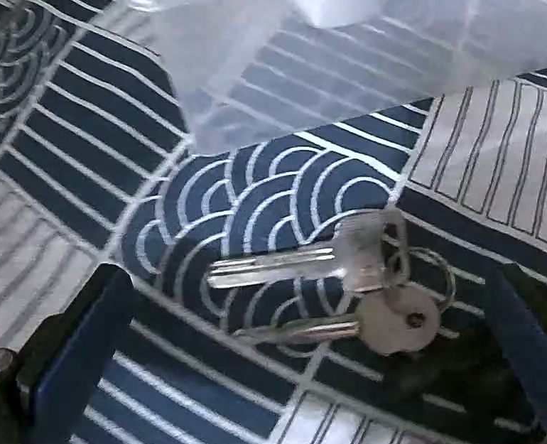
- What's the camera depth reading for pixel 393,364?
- 11.9 cm
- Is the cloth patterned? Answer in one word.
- Yes
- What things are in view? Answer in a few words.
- Two keys on a ring, a translucent plastic bag, patterned fabric, gripper fingers
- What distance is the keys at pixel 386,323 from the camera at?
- 12.0 cm
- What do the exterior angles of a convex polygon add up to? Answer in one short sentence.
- They add up to 360 degrees, taking one at each vertex.
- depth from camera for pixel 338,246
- 13.1 cm
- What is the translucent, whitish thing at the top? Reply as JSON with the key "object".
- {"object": "plastic bag"}
